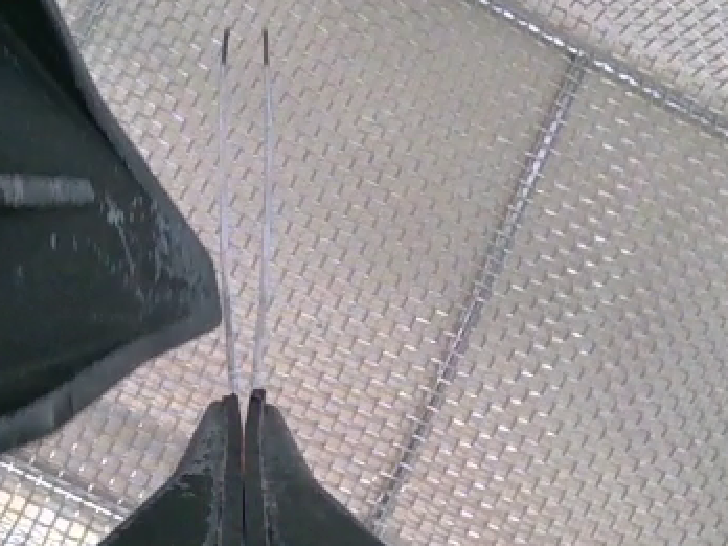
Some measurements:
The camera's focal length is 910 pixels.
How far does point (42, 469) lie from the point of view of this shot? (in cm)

27.0 cm.

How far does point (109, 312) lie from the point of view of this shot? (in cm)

11.5 cm.

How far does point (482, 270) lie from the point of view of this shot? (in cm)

31.5 cm.

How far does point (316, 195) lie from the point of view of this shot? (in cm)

30.3 cm.

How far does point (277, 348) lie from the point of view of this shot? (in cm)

29.4 cm.

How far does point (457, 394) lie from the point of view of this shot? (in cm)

30.7 cm.

